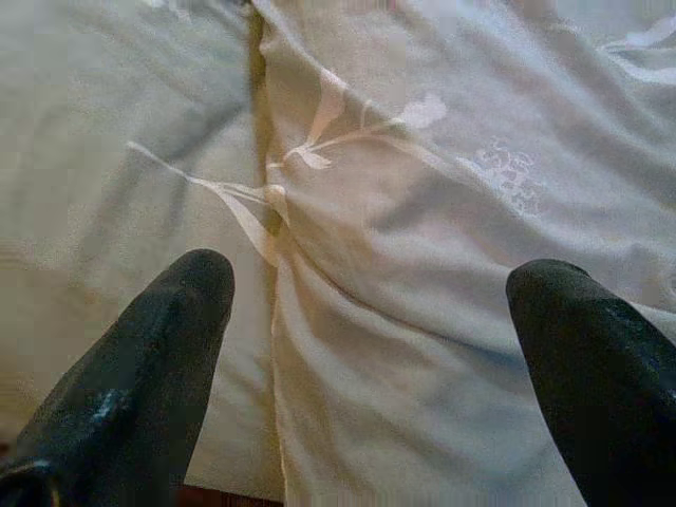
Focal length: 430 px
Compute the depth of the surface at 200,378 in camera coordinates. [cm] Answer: Roughly 8.0 centimetres from the viewpoint.
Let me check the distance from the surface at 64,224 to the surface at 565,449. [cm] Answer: I get 24.0 centimetres.
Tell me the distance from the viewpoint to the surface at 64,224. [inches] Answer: The camera is 8.7 inches from the surface at 64,224.
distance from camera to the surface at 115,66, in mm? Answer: It's roughly 244 millimetres from the lens.
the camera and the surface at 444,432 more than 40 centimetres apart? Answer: no
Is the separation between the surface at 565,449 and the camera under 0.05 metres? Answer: no
